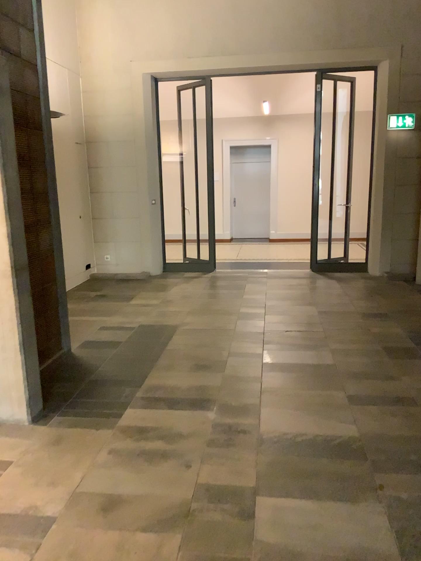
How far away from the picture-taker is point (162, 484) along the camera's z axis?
2375 millimetres

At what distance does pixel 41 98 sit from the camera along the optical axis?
3.79 metres

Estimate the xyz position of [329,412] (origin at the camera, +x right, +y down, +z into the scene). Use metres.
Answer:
(0.78, 0.90, 3.05)

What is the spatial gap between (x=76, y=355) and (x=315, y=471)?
2.47 meters

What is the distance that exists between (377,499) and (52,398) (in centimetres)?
223

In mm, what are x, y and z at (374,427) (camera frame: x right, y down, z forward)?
(1011, 936, 2857)

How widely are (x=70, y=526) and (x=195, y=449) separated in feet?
2.62

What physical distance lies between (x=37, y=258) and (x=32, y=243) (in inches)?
5.2

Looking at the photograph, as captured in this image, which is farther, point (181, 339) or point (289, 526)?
point (181, 339)

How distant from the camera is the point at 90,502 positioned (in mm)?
2262

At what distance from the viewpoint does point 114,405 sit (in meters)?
3.23

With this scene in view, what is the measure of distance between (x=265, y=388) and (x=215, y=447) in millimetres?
844

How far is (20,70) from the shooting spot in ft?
11.7

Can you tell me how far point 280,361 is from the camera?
12.8 ft

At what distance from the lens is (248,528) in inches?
81.1

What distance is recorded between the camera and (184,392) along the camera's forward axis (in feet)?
11.2

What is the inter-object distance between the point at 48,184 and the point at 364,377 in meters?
2.98

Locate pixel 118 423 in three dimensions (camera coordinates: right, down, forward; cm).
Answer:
(-58, 95, 299)

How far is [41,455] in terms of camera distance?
2648mm
